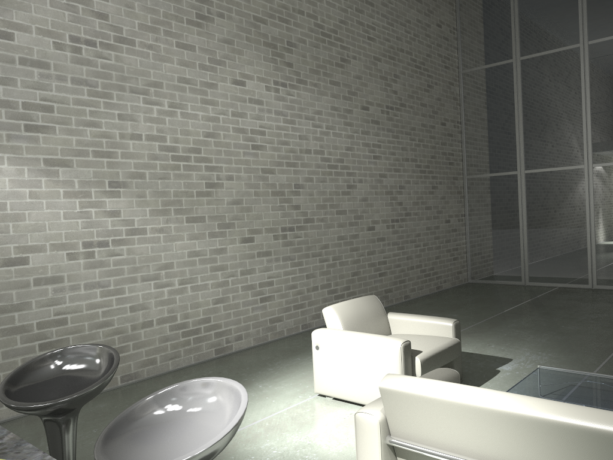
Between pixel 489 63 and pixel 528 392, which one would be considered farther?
pixel 489 63

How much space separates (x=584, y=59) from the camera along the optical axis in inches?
340

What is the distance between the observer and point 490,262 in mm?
9838

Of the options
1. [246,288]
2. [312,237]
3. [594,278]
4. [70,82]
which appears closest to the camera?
[70,82]

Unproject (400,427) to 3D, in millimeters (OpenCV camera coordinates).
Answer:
(424, 889, 2385)

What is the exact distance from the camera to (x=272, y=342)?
20.2 feet

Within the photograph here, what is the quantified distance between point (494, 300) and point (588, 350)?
2.97 metres

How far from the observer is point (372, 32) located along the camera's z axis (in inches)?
310

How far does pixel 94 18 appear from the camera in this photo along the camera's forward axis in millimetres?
4647

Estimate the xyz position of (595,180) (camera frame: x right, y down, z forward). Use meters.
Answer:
(4.69, -0.80, 8.61)

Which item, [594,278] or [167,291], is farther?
[594,278]

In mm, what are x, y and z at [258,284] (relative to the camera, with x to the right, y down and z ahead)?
(-543, 618, 6057)

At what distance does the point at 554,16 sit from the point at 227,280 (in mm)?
7210

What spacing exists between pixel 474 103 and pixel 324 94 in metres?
4.10

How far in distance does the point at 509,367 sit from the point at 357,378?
1.66m

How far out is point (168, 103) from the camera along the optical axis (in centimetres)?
520

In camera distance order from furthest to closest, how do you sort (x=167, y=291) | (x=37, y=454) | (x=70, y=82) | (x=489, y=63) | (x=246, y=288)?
(x=489, y=63) → (x=246, y=288) → (x=167, y=291) → (x=70, y=82) → (x=37, y=454)

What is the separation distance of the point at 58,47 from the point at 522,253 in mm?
7985

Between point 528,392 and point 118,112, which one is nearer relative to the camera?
point 528,392

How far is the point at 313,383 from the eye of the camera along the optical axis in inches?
180

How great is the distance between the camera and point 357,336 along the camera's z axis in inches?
155

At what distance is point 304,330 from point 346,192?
2.01 meters

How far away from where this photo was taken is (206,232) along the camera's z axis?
18.1 feet
